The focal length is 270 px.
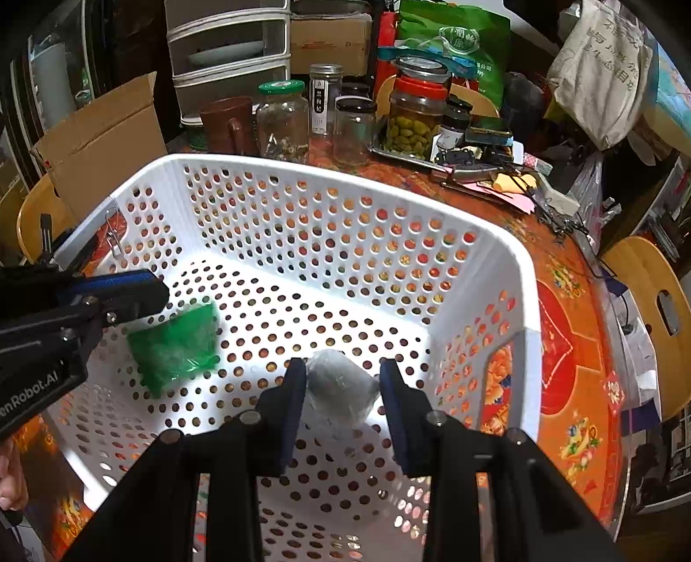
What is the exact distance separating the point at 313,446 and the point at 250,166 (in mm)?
208

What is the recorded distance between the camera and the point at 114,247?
0.169 meters

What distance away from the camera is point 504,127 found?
395 mm

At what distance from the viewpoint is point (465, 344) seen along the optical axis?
6.61 inches

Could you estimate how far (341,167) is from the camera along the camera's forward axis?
16.13 inches

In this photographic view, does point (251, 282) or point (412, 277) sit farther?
point (251, 282)

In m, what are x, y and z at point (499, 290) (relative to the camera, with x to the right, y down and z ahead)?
(0.092, 0.005, 0.144)

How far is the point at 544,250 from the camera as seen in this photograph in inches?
13.16

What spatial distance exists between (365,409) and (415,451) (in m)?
0.050

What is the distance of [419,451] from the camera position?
0.216ft

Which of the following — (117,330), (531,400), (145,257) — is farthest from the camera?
(145,257)

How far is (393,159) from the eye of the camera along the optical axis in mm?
436

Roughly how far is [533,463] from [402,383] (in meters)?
0.059

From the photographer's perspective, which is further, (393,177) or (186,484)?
(393,177)

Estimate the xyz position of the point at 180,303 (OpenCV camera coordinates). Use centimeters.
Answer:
(-16.3, 2.1, 23.1)

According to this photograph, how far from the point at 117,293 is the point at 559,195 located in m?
0.632

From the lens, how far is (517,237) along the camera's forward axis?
34.4cm

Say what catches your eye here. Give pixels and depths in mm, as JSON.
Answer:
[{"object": "green packet", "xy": [175, 344], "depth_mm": 189}, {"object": "orange tabletop", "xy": [566, 353], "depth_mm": 231}]
